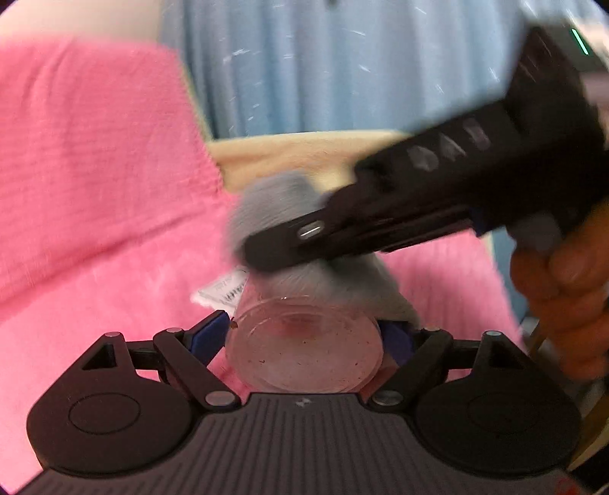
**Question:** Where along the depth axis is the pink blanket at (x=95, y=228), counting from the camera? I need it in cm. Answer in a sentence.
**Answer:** Measured from the camera, the pink blanket at (x=95, y=228) is 34.5 cm away.

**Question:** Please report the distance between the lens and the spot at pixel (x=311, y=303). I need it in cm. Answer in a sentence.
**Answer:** The spot at pixel (x=311, y=303) has a depth from the camera of 11.7 cm.

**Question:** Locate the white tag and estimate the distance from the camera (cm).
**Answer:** (x=221, y=291), 26.9 cm

